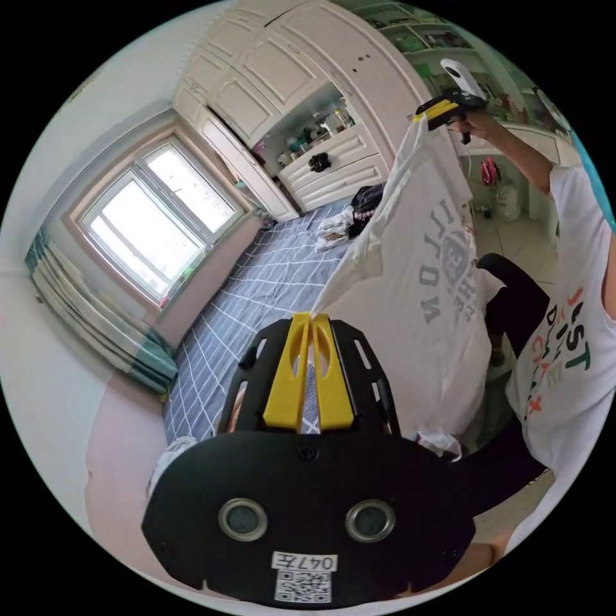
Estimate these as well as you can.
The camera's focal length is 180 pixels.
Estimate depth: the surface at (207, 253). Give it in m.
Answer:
Around 1.88 metres.
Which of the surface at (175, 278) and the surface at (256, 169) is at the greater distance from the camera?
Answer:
The surface at (175, 278).
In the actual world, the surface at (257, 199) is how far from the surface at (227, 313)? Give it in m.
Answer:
Around 1.54 metres.
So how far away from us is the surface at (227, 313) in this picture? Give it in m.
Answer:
Around 1.53 metres.
